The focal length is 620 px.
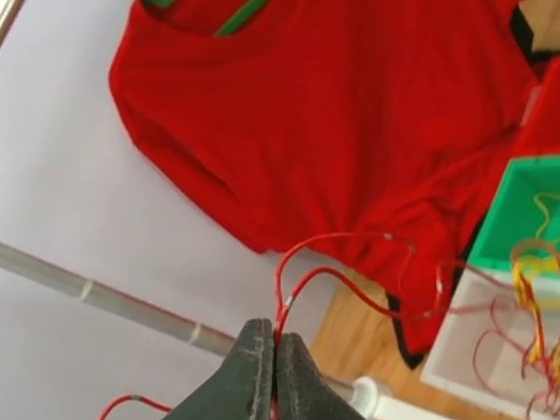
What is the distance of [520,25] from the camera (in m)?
0.67

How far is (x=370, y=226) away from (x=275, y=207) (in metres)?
0.12

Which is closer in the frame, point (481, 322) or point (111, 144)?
point (481, 322)

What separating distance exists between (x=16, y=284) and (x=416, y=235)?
47.3 centimetres

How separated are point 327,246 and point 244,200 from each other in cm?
12.6

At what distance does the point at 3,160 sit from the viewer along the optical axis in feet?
2.32

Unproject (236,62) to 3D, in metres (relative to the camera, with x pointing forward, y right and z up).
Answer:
(0.706, -0.048, 0.162)

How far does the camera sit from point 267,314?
2.844ft

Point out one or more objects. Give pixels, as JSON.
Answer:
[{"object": "thin red wire", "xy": [349, 236]}]

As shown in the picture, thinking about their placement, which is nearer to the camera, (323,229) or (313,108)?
(313,108)

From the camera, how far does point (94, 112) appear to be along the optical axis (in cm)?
75.3

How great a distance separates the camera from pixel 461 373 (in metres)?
0.57

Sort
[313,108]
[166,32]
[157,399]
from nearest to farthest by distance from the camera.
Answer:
1. [166,32]
2. [313,108]
3. [157,399]

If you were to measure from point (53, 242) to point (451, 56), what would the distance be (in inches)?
19.69

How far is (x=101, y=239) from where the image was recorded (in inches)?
29.92

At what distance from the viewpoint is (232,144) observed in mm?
758

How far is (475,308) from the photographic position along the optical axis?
23.44 inches

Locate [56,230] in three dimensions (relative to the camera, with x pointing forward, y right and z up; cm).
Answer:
(73.6, -26.5, -2.6)
